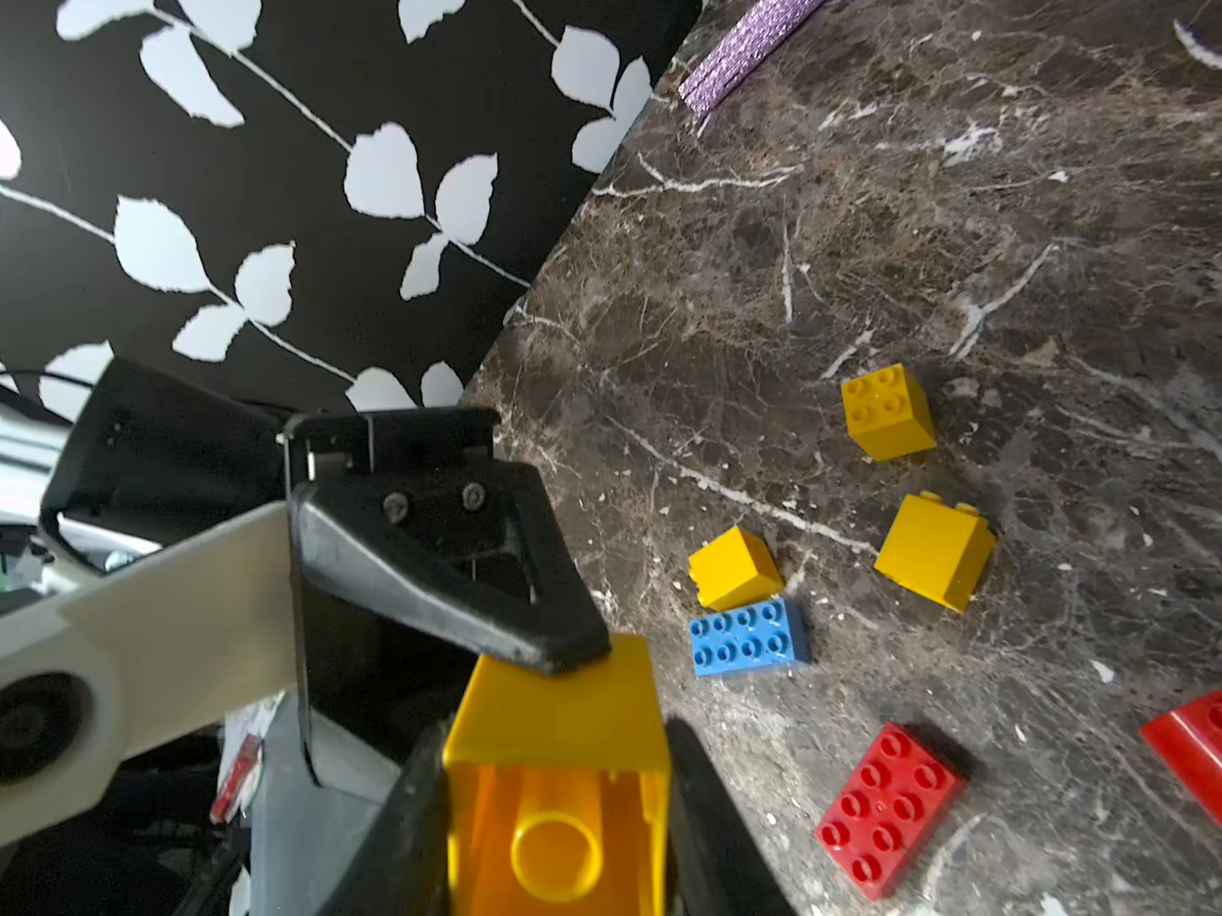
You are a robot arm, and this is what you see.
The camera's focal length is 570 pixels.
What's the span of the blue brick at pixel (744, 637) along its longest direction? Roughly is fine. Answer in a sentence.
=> The span of the blue brick at pixel (744, 637) along its longest direction is 0.07 m.
